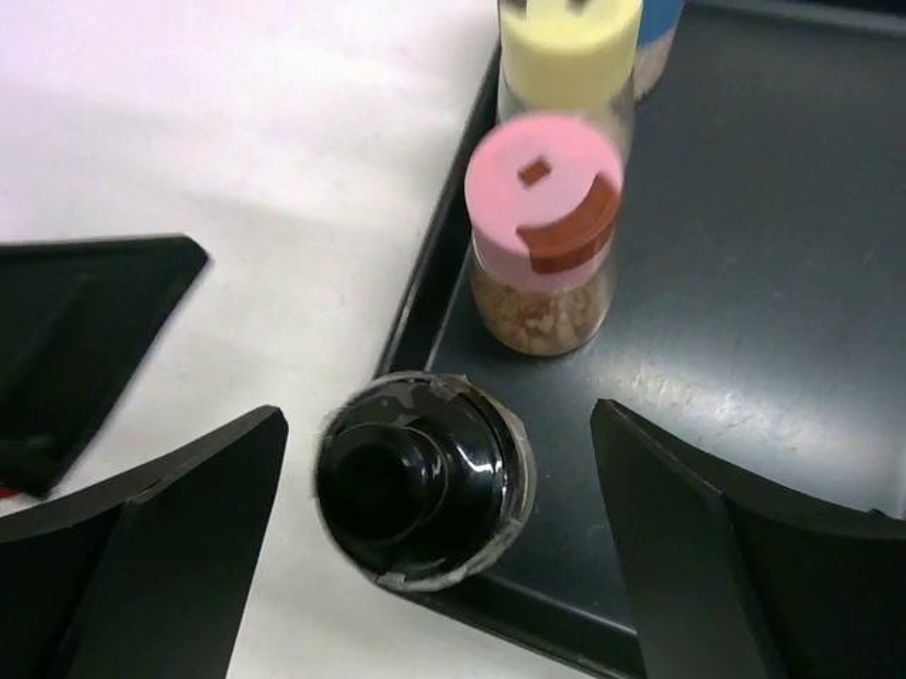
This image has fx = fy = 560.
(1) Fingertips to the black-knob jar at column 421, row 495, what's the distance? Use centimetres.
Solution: 3 cm
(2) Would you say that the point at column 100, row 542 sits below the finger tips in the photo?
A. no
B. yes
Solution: B. yes
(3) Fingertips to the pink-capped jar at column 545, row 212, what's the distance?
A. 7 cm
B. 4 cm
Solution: A. 7 cm
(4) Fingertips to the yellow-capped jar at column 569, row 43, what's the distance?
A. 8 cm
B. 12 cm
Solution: B. 12 cm
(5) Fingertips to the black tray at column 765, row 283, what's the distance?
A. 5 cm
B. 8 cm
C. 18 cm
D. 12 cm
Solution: C. 18 cm
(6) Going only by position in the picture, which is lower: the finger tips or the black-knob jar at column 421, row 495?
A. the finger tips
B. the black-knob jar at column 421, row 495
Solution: B. the black-knob jar at column 421, row 495
